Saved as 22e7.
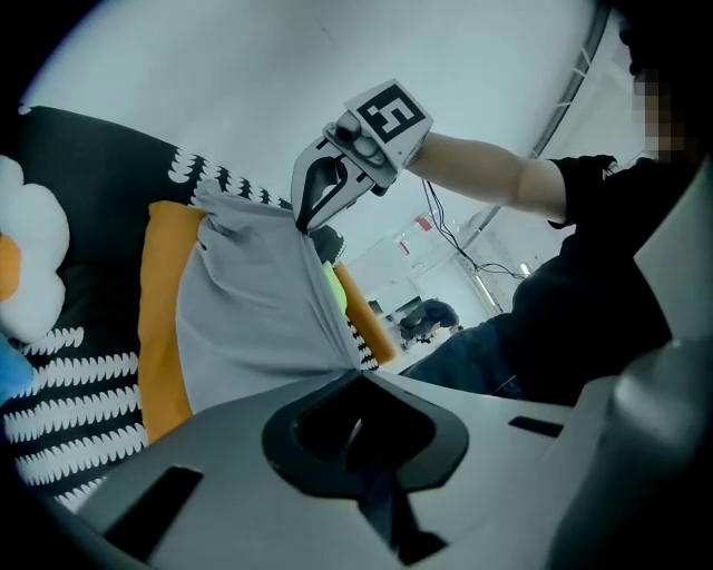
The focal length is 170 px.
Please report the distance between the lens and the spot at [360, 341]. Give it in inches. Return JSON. {"result_in": 32.3}
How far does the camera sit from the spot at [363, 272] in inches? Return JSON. {"result_in": 49.2}
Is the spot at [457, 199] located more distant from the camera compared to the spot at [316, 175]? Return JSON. {"result": true}
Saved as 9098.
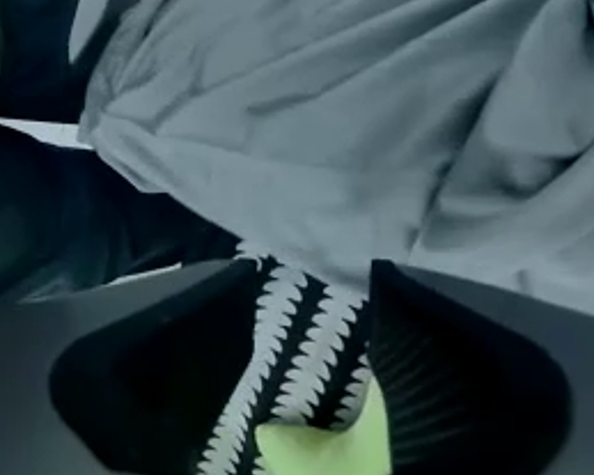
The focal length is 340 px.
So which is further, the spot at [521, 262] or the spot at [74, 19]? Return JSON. {"result": "spot at [74, 19]"}
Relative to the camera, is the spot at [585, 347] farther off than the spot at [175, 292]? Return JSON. {"result": false}
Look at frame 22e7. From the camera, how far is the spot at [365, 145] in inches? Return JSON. {"result_in": 6.2}
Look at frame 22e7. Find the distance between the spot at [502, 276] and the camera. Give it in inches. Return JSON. {"result_in": 138.0}
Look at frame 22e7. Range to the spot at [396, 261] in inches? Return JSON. {"result_in": 45.4}
